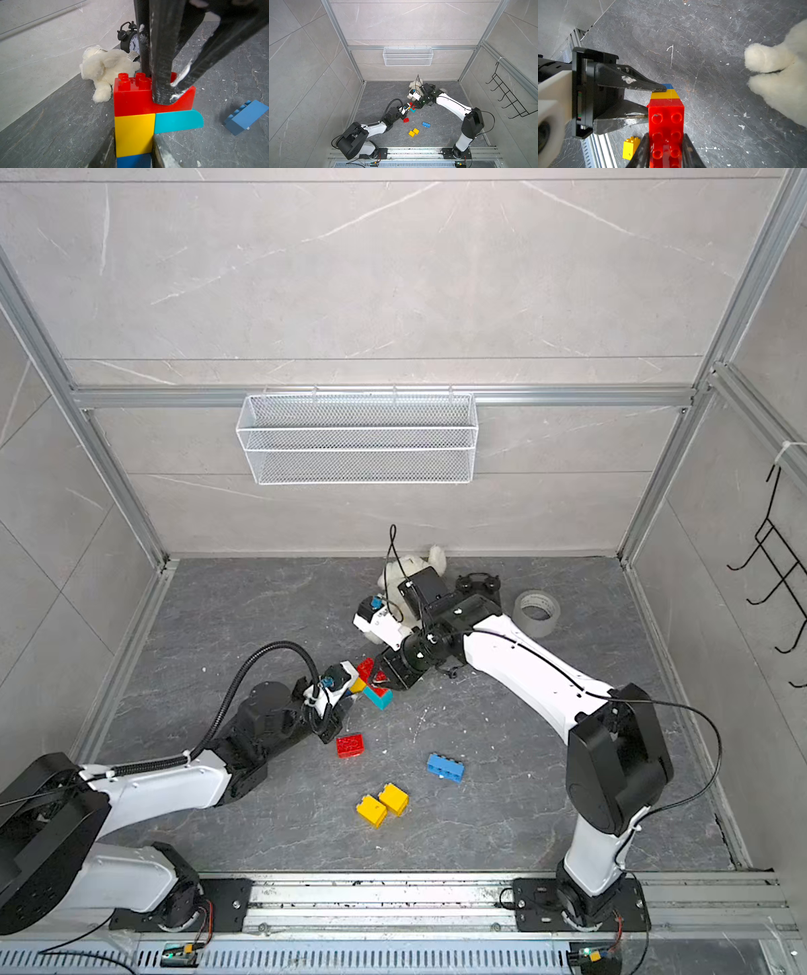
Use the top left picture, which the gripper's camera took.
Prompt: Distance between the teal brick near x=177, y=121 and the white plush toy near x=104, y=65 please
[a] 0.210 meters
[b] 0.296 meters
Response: [a]

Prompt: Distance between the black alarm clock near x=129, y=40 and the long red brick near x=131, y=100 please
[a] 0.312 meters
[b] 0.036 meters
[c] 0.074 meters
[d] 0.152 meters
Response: [a]

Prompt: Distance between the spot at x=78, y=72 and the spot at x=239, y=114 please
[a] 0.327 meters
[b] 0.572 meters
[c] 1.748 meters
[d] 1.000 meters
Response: [b]

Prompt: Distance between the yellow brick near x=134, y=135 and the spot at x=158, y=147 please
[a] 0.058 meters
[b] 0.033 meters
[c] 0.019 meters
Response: [c]

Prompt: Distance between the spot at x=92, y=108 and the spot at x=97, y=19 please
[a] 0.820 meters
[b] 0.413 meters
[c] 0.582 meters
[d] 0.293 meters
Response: [b]

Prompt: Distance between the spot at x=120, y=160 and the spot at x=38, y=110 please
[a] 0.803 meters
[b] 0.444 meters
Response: [b]

